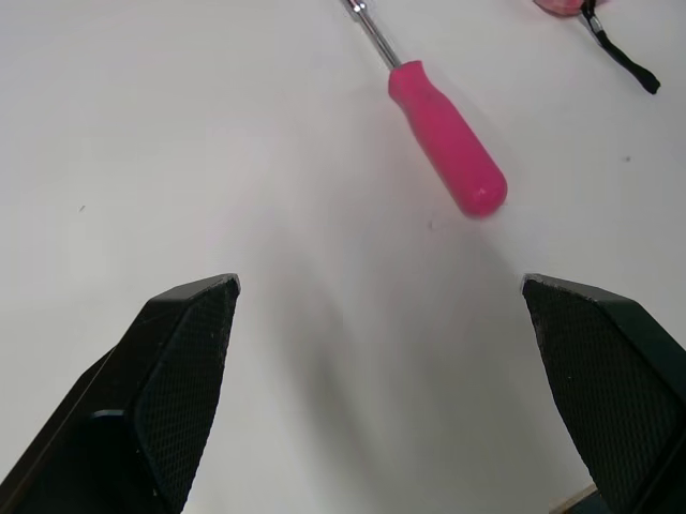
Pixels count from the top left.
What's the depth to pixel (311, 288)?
Around 17.5 cm.
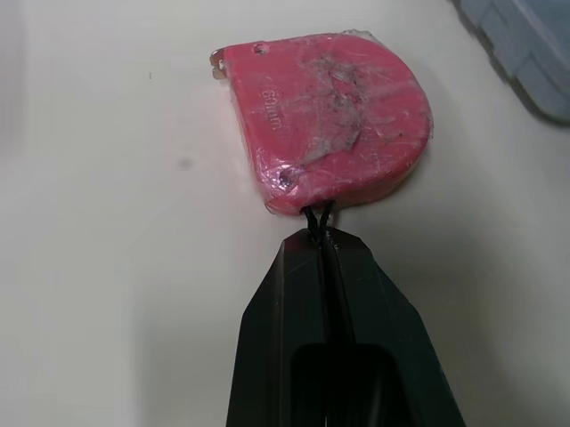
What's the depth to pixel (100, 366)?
Around 8.4 cm.
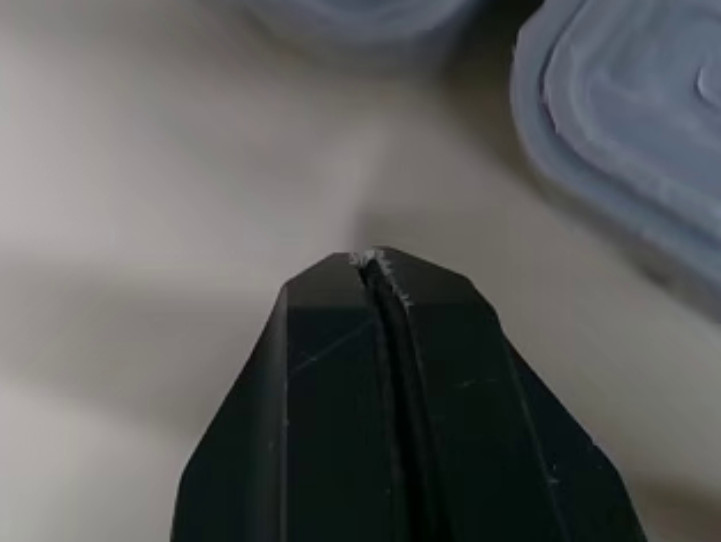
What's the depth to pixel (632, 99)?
Around 10.5 cm.
